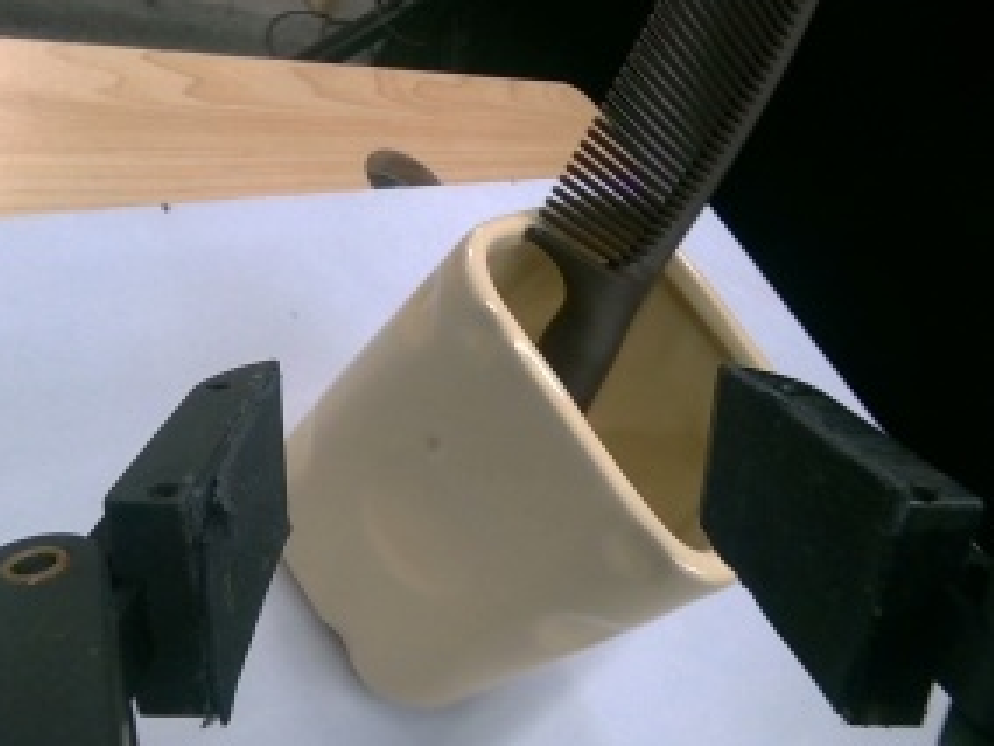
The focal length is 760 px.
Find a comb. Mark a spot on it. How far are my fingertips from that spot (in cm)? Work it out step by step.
Where the fingertips would meet: pixel (487, 423), depth ≈ 11.2 cm
Comb: pixel (659, 148), depth ≈ 15.9 cm
Forward = object depth − fingertip depth = 15.9 − 11.2 = 4.7 cm
Right of the fingertips ≈ 4.0 cm
Down from the fingertips ≈ -5.7 cm
Total distance = √(forward² + right² + down²) = √(4.7² + 4.0² + (-5.7)²) = 8.4 cm
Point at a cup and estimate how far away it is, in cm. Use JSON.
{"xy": [502, 499], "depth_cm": 14.8}
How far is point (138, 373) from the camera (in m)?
0.221
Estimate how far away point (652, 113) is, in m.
0.157
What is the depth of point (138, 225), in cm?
24.9
